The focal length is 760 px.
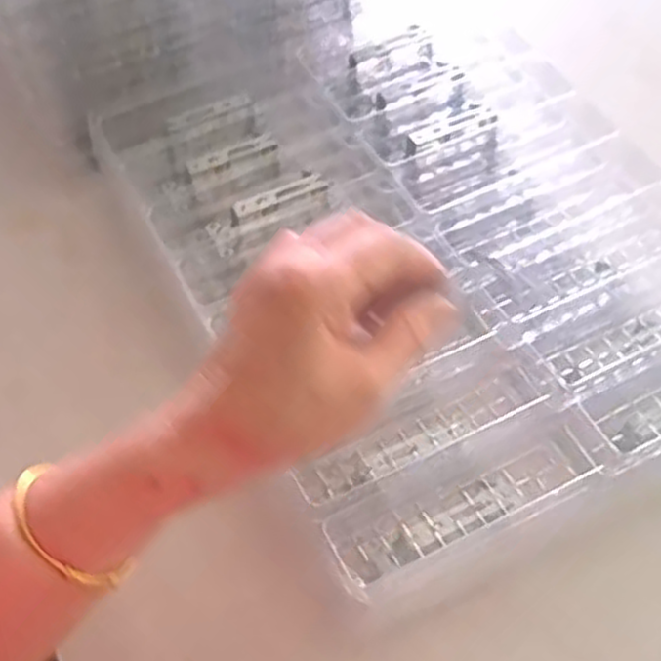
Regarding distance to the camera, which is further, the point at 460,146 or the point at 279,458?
the point at 460,146

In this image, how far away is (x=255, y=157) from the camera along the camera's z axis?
0.587m

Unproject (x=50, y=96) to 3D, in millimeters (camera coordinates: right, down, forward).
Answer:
(-222, -180, 624)

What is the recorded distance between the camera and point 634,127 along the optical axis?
72.1 centimetres

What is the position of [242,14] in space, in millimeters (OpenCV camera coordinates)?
(-71, -243, 642)

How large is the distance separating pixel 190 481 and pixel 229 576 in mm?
163

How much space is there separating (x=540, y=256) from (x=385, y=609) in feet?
0.872

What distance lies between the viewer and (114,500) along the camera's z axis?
322mm

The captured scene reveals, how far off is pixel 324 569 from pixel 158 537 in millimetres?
106

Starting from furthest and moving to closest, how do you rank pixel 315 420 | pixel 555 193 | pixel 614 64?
pixel 614 64, pixel 555 193, pixel 315 420

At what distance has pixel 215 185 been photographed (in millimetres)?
573

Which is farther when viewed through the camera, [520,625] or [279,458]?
[520,625]

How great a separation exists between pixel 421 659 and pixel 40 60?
0.507 m

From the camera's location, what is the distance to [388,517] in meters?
0.434

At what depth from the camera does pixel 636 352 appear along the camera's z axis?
1.632ft

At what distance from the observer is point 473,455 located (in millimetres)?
450

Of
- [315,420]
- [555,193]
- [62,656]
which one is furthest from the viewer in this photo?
[555,193]

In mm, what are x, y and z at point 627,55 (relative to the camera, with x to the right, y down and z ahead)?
(279, -253, 786)

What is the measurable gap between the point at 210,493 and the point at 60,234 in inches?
15.41

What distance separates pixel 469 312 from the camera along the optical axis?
514mm

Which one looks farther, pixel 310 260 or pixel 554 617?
pixel 554 617

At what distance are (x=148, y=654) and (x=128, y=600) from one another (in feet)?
0.114

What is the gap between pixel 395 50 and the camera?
66.1 centimetres
